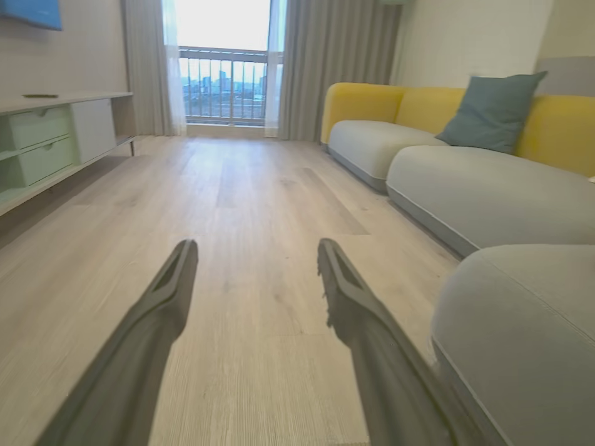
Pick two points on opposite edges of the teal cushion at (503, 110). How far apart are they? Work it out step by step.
Actual span ≈ 36.9 cm
Edge pixels: (465, 93), (525, 120)
Span in pixels = sqrt((525 - 465)^2 + (120 - 93)^2) = 66 px
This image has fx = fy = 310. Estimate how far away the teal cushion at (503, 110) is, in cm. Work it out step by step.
Distance from the camera = focal length * actual span / span in pixels = 310 * 36.9 / 66 = 173.3 cm
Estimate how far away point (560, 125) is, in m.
1.34
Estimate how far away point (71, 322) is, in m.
0.82
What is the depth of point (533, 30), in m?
1.77
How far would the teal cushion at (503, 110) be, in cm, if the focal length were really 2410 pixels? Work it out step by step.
Distance from the camera = focal length * actual span / span in pixels = 2410 * 36.9 / 66 = 1347.4 cm
